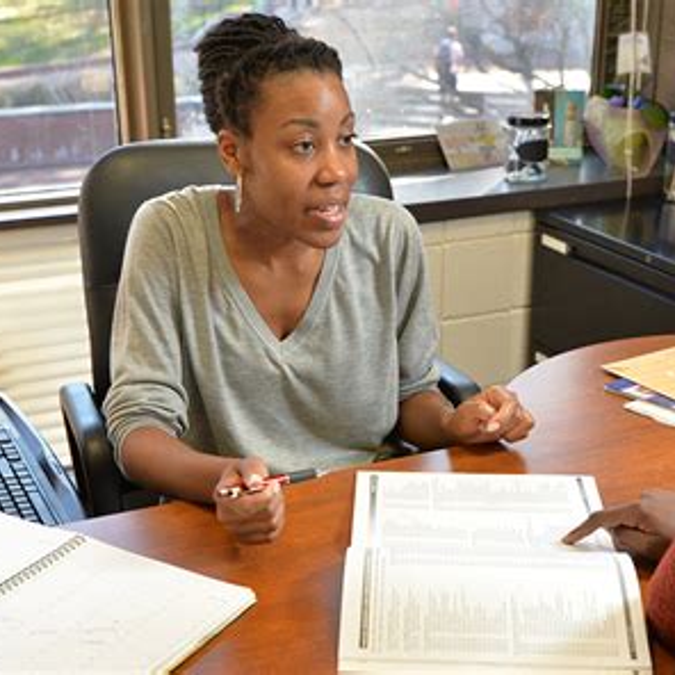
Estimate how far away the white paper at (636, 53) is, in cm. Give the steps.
Opposite edges: (633, 31), (633, 74)
Physical size ≈ 10.9 cm
Apparent size = 74 − 31 = 43 px
Focal length ≈ 1130 px
Distance = focal length × physical size ÷ apparent size = 1130 × 10.9 ÷ 43 = 286.4 cm
